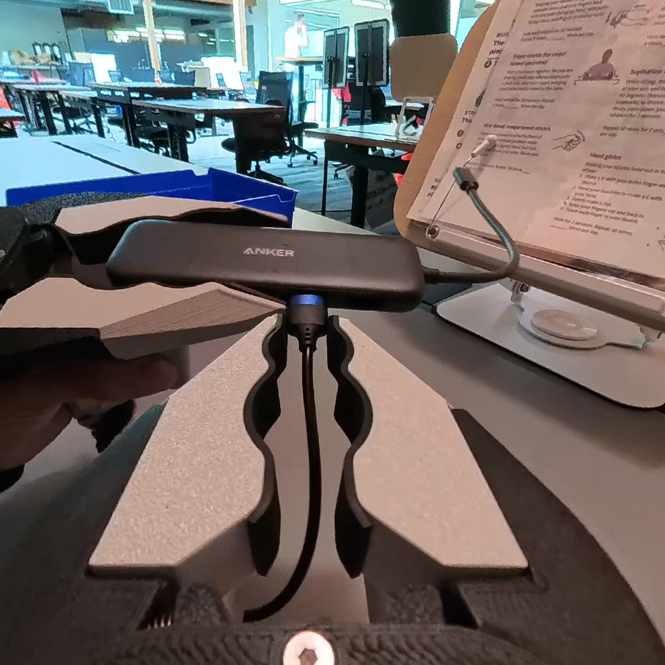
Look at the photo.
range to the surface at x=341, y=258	16.9 centimetres
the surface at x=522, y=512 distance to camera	7.1 centimetres
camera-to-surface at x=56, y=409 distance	19.5 centimetres
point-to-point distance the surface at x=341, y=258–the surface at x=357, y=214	266.0 centimetres
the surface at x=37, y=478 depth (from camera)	26.1 centimetres
